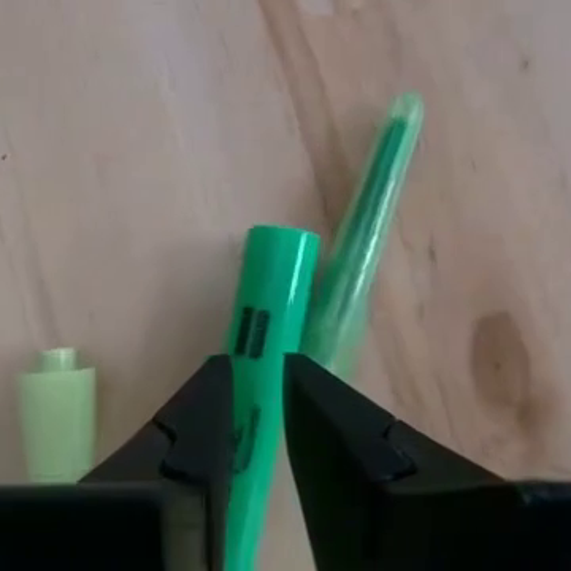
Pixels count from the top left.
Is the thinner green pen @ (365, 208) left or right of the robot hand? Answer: Right, as far as I can tell.
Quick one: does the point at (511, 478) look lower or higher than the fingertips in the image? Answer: In the image, the point at (511, 478) appears lower than the fingertips.
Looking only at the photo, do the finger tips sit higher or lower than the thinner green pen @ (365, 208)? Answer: In the photo, the finger tips appear lower than the thinner green pen @ (365, 208).
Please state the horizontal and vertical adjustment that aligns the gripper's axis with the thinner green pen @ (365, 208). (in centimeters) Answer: You'd move 2.8cm right and 2.8cm up.
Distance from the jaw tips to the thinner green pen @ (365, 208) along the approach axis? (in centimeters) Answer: About 3.4cm along the axis.
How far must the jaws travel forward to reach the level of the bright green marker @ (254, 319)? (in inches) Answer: Estimated 0.5in.
